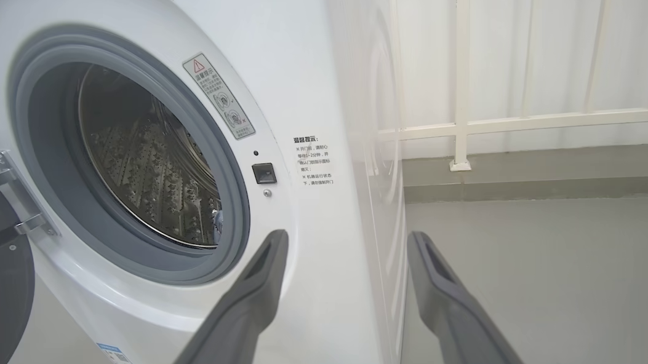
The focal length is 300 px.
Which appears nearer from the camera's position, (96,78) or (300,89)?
(300,89)

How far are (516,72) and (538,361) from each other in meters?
0.743

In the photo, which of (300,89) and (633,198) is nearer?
(300,89)

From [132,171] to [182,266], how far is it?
0.672 feet

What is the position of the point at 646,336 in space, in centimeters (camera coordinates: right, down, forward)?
(56.8, 27.1, 46.0)

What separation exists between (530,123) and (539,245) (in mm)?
380

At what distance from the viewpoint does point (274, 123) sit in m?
0.253

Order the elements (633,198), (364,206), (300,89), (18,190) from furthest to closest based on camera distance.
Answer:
1. (633,198)
2. (18,190)
3. (364,206)
4. (300,89)

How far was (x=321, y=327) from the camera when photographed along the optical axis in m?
0.356

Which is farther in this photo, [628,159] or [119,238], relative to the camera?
[628,159]

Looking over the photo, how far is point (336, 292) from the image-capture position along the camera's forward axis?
0.323 m

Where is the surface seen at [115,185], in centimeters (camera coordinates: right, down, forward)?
(-34.8, 0.6, 50.9)

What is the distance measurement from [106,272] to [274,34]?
46.3 cm

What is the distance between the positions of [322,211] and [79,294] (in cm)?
47.7

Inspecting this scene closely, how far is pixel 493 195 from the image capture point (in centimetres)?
89.8

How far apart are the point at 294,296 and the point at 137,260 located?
0.854 feet

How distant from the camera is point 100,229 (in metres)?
0.452

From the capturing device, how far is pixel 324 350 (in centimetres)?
37.7

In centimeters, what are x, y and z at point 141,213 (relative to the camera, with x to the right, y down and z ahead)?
(-31.0, 5.4, 51.9)

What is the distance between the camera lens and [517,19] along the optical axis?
0.769m

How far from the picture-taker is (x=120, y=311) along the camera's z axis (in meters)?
0.476

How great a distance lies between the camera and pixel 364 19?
288 millimetres

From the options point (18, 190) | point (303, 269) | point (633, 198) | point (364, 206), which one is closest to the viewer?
point (364, 206)
